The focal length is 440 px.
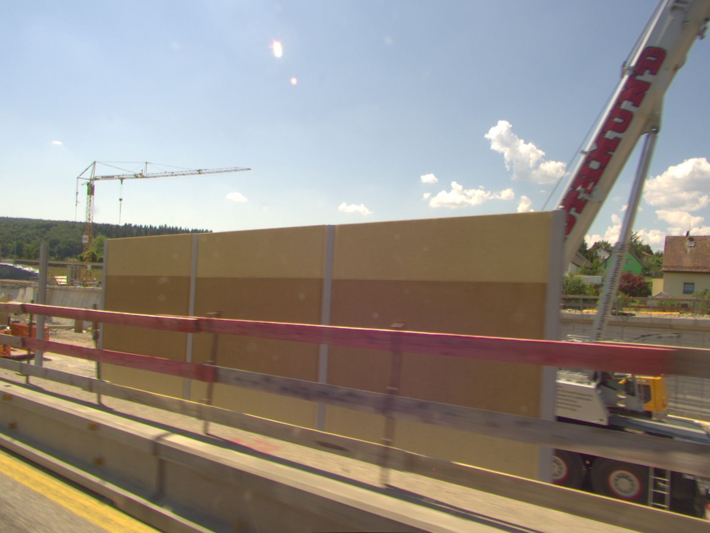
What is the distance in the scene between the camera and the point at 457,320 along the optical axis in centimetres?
854

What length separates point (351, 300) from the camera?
32.7 feet

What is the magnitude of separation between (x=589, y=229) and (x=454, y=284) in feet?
20.0

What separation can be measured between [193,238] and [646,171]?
42.4 feet

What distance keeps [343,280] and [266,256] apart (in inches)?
99.5

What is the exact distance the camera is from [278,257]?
11292 mm

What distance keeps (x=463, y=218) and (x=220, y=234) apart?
715 centimetres

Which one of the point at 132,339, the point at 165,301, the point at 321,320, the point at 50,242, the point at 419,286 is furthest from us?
the point at 50,242

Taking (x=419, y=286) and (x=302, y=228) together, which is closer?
(x=419, y=286)

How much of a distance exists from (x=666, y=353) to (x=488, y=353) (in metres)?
21.7

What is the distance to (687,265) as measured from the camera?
50688 mm

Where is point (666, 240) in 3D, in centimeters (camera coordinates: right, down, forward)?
(3936, -314, 5450)

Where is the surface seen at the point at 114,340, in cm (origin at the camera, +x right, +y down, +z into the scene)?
(-839, 250, 1529)

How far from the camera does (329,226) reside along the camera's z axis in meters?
10.4

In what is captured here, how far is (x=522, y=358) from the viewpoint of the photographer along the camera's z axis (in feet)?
25.8

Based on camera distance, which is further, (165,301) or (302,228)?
(165,301)

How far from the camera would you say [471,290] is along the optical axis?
27.7ft

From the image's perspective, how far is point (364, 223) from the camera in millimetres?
9857

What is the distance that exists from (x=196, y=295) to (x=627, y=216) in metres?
12.5

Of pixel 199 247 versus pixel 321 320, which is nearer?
pixel 321 320

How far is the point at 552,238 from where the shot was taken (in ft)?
25.4

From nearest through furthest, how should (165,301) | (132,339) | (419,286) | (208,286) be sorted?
(419,286)
(208,286)
(165,301)
(132,339)

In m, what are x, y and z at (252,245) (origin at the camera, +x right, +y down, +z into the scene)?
(-2.76, -0.53, 11.80)
